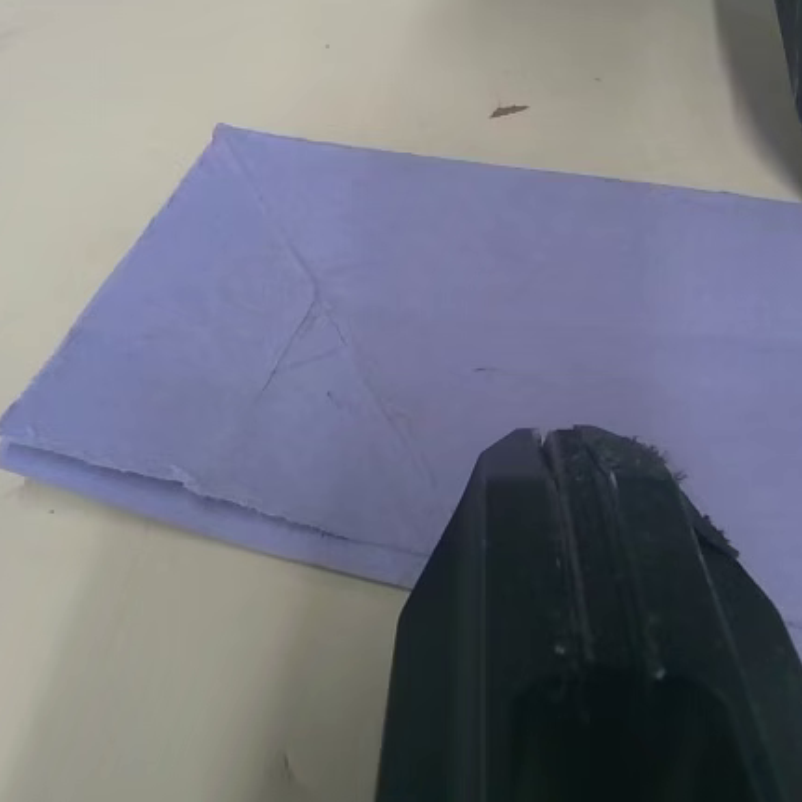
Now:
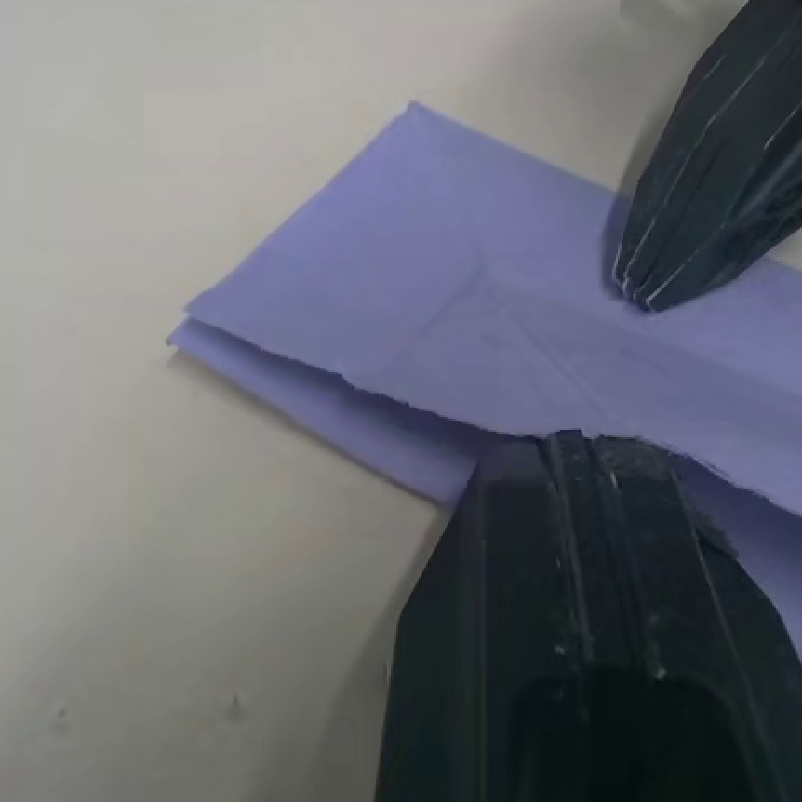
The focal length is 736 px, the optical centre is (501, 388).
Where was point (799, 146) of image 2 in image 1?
moved
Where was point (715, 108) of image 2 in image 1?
moved
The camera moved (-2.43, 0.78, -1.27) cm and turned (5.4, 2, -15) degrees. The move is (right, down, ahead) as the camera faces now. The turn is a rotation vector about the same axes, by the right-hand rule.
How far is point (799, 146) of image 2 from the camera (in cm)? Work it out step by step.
Same point in image 1: it moved, so can't triangulate
Depth by eye ≈ 10.4 cm
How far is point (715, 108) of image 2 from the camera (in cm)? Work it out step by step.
Same point in image 1: it moved, so can't triangulate
Depth by eye ≈ 11.2 cm
